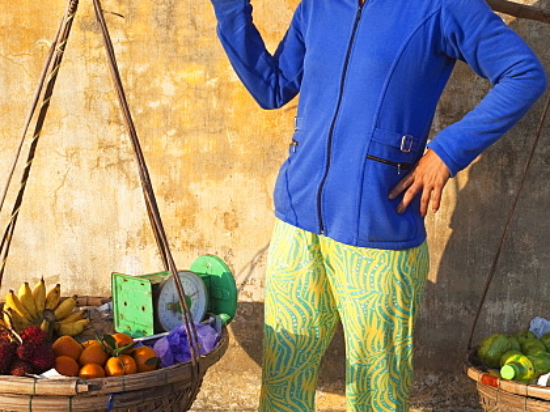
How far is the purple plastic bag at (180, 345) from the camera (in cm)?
237.9
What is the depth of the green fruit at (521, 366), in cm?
256.6
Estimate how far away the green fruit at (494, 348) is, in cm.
274.4
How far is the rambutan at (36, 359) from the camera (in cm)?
221.5
